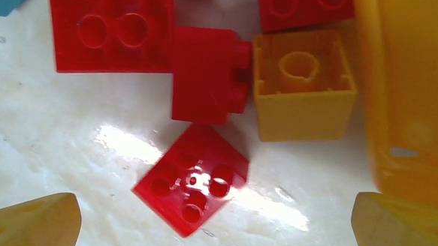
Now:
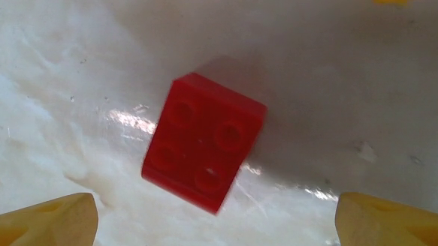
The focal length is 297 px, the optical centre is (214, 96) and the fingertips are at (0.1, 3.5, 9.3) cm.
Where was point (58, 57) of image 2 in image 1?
[103, 161]
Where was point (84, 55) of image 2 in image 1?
[127, 162]
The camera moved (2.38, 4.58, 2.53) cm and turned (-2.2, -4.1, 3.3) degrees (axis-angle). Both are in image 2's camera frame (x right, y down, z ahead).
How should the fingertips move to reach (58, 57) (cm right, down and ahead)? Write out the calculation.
In image 1: (103, 161)
Lens distortion: small
Without the rotation = (103, 161) rotated by (2.2, 4.1, -3.3) degrees = (131, 153)
Parallax in y = 153 − 57 = 96 px
Pixels from centre = 153 − 96 = 57 px
Depth = (focal length × move down − pixels from centre × move ahead) / parallax = (297 × 4.58 − 57 × 2.53) / 96 = (1360.26 − 144.21) / 96 = 1216.05 / 96 = 12.7 cm
Right of the camera = (x − centre x) × depth / focal length = (58 − 214) × 12.7 / 297 = -6.7 cm
Down from the camera = (y − centre y) × depth / focal length = (57 − 96) × 12.7 / 297 = -1.7 cm
From the fingertips = (right, down, depth) − fingertips = (-6.7, -1.7, 12.7) − (0.1, 3.5, 9.3) = (-6.8, -5.2, 3.4) cm
Between the fingers? no
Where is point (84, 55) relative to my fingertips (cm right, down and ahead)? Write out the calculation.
In image 1: (127, 162)
Lens distortion: small
Without the rotation = (127, 162) rotated by (2.2, 4.1, -3.3) degrees = (154, 153)
Parallax in y = 153 − 55 = 98 px
Pixels from centre = 153 − 96 = 57 px
Depth = (focal length × move down − pixels from centre × move ahead) / parallax = (297 × 4.58 − 57 × 2.53) / 98 = (1360.26 − 144.21) / 98 = 1216.05 / 98 = 12.4 cm
Right of the camera = (x − centre x) × depth / focal length = (84 − 214) × 12.4 / 297 = -5.4 cm
Down from the camera = (y − centre y) × depth / focal length = (55 − 96) × 12.4 / 297 = -1.7 cm
From the fingertips = (right, down, depth) − fingertips = (-5.4, -1.7, 12.4) − (0.1, 3.5, 9.3) = (-5.5, -5.2, 3.1) cm
Between the fingers? no
